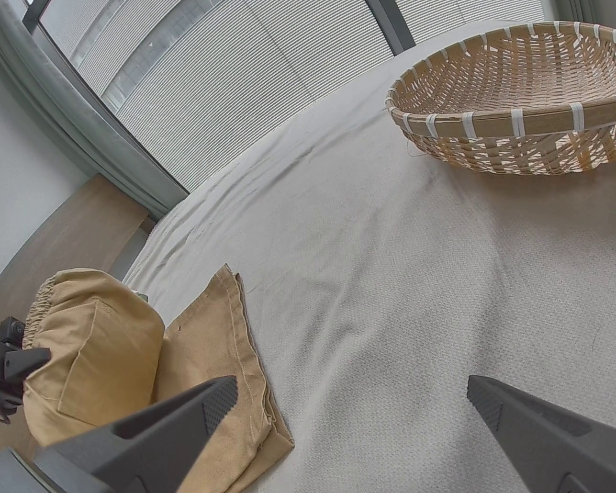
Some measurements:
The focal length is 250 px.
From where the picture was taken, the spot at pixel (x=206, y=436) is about 7.1 centimeters away.
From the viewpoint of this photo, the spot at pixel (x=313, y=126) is 67.7 centimeters away.
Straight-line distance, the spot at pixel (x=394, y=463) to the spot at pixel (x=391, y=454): 0.5 centimeters.
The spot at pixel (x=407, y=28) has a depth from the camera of 80.0 centimeters.
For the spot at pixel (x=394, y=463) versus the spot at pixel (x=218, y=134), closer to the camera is the spot at pixel (x=394, y=463).
